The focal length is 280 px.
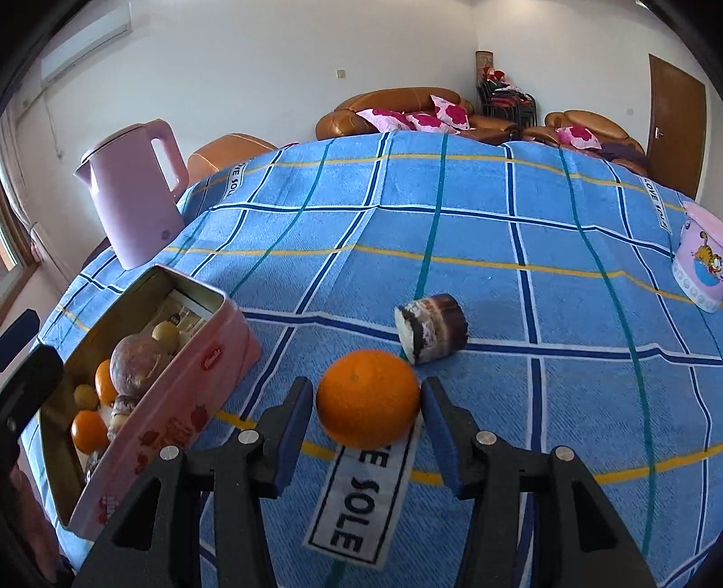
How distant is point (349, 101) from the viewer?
79.30 inches

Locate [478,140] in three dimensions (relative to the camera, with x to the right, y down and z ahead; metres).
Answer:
(1.044, -1.569, 2.036)

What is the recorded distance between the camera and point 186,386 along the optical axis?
0.12m

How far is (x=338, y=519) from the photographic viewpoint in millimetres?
98

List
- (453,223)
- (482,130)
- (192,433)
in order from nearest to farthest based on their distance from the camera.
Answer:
(192,433), (453,223), (482,130)

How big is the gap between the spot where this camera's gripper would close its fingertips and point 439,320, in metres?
0.05

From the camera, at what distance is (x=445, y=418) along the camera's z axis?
86 mm

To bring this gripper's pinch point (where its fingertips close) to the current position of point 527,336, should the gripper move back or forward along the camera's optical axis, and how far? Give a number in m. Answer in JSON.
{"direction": "forward", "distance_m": 0.020}

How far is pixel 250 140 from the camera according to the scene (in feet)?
3.22

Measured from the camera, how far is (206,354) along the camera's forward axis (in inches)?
5.22

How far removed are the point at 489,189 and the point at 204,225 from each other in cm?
36.0

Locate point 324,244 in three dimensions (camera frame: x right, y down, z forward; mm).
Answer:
(-37, -63, 252)

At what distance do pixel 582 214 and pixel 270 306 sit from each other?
0.33 metres

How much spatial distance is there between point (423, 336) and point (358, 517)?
0.298 ft

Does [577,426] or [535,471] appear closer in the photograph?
[535,471]

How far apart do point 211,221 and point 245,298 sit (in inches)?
7.43

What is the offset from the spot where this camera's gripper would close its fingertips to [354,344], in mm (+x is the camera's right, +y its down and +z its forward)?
(-8, -17, 35)

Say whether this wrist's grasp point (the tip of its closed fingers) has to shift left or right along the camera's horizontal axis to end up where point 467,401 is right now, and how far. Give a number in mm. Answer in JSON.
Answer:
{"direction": "right", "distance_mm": 51}

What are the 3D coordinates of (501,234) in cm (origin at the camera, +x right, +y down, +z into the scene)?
(12.4, -7.0, 22.4)

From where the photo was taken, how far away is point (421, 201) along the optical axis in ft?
0.88

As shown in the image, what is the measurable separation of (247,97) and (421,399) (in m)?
2.49

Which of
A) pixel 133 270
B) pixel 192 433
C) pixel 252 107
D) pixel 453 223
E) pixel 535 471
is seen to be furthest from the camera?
pixel 252 107

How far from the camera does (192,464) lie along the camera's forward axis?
63 mm

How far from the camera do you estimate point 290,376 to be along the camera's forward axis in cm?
15.5

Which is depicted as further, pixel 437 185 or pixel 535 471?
pixel 437 185

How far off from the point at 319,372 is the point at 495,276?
0.14 m

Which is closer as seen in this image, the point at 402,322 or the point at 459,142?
the point at 402,322
